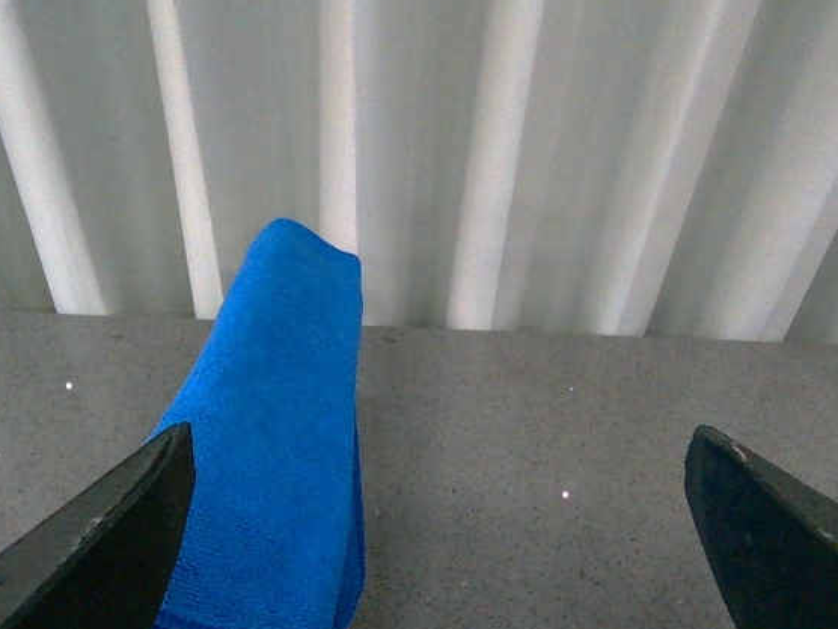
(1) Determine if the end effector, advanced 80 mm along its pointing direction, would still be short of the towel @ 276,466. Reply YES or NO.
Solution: YES
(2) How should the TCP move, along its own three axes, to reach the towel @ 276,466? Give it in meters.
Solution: left: 0.059 m, down: 0.142 m and forward: 0.146 m
